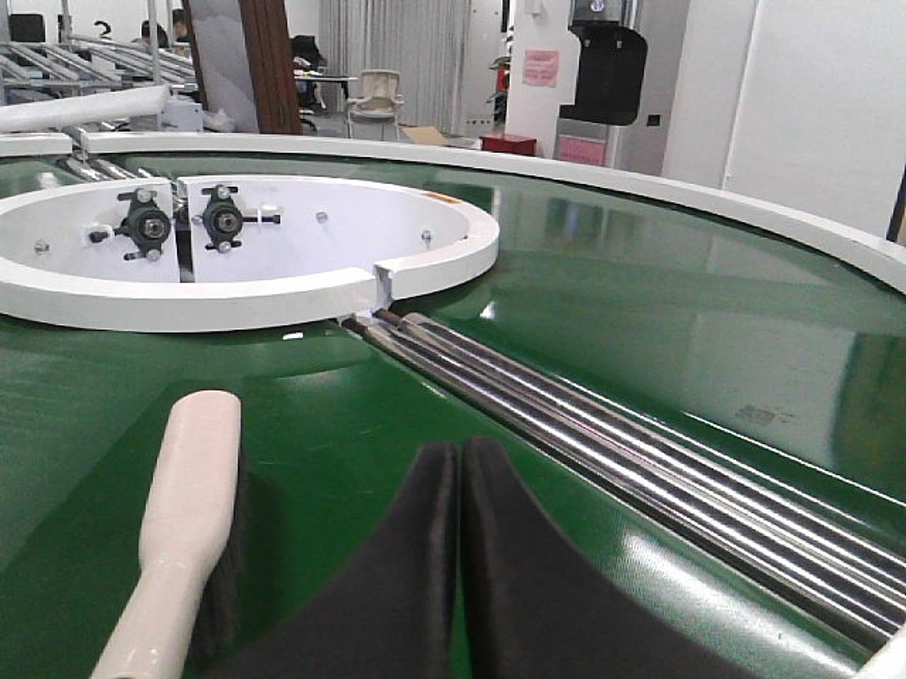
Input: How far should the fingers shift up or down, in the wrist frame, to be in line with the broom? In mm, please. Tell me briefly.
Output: It's 115 millimeters down.
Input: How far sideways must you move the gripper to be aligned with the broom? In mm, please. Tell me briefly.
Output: 111 millimeters to the left or so.
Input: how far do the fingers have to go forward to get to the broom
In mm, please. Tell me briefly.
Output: 152 millimeters forward.
